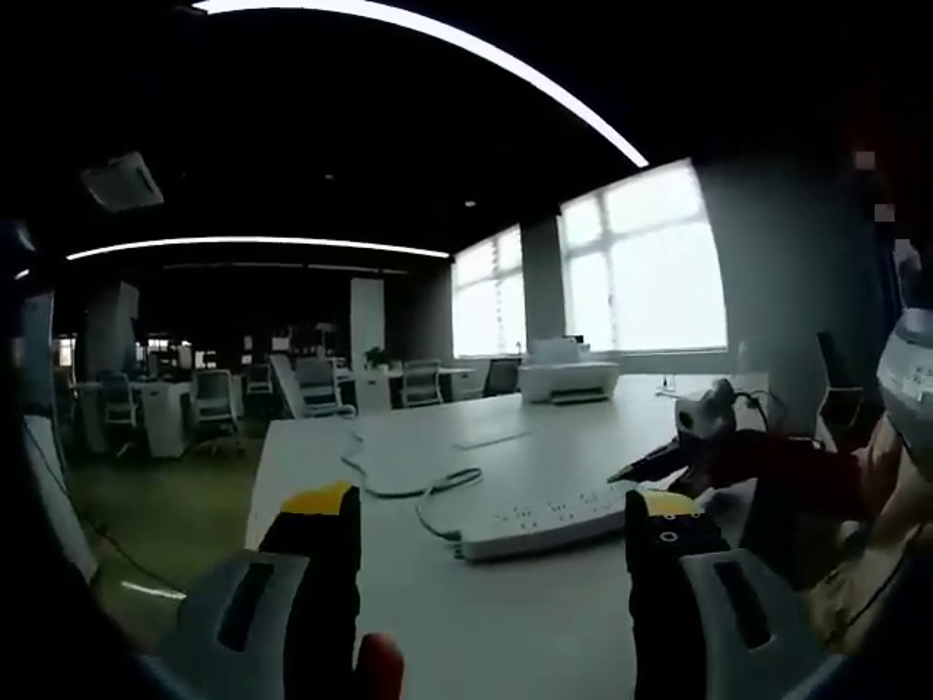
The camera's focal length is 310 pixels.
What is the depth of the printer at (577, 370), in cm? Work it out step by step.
Real size ≈ 44.2 cm
Edges: (519, 370), (617, 370)
Apparent size = 617 - 519 = 98 px
Distance = focal length × real size / apparent size = 310 × 44.2 / 98 = 139.8 cm
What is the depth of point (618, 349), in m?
2.897
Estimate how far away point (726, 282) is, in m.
1.956
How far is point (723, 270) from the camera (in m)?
1.963
